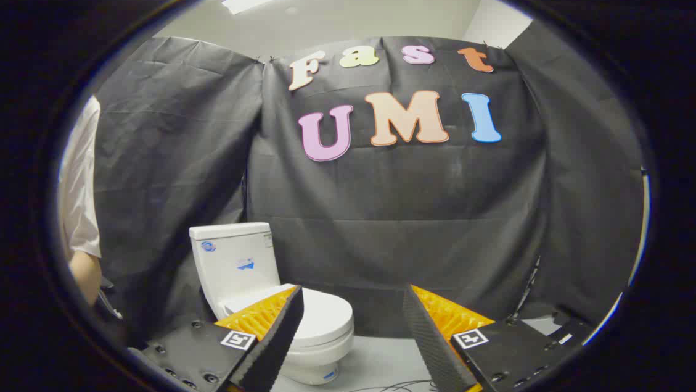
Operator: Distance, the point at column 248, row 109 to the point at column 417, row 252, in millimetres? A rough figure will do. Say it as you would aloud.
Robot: One thousand two hundred thirty-five millimetres
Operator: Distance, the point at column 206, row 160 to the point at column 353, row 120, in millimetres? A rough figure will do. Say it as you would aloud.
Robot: Seven hundred forty-seven millimetres
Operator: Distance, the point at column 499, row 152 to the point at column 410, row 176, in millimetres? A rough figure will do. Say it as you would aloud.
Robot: Four hundred twenty-four millimetres
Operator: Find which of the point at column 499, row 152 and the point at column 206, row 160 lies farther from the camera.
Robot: The point at column 206, row 160
